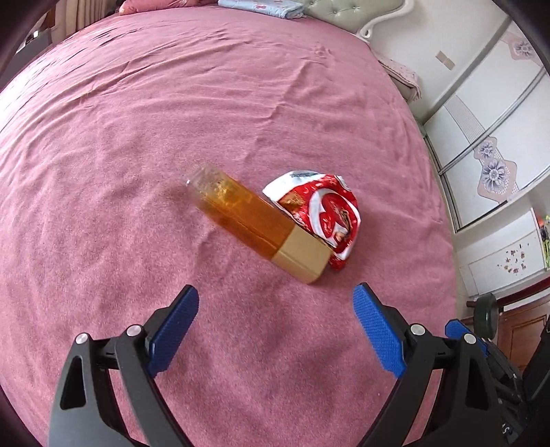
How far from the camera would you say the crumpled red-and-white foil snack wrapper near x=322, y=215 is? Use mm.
169mm
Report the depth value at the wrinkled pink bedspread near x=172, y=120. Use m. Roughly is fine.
0.20m
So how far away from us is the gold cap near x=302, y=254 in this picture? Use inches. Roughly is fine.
6in
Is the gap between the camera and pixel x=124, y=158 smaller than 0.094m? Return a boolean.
false
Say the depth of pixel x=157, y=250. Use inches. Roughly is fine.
5in
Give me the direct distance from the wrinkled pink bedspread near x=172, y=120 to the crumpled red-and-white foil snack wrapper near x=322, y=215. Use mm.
194mm
